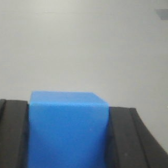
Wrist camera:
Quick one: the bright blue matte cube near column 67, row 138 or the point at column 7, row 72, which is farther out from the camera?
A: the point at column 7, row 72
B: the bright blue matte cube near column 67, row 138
A
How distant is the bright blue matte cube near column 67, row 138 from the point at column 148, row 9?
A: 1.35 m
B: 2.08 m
B
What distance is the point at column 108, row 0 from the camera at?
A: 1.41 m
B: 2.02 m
B
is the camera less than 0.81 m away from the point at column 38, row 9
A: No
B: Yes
A
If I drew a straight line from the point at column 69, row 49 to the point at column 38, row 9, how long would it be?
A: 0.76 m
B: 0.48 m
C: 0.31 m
B
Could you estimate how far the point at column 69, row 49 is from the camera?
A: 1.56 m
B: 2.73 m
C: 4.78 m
A
